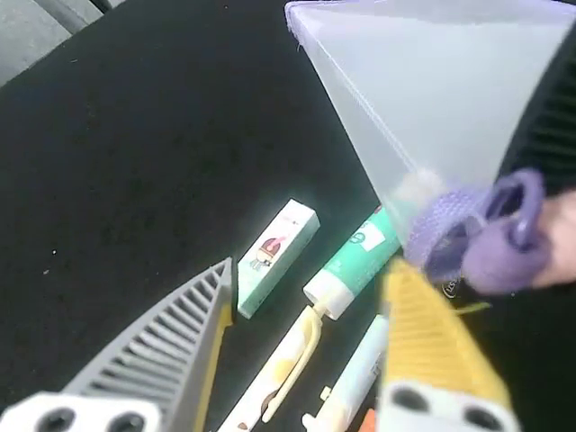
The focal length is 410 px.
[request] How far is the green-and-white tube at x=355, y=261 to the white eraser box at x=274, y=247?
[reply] My estimate is 41 mm.
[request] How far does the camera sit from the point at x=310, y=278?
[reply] About 203 mm from the camera.
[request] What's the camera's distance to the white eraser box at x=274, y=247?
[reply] Roughly 202 mm.
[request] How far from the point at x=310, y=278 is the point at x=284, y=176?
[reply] It comes to 69 mm.
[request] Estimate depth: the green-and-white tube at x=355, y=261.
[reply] Close to 184 mm.
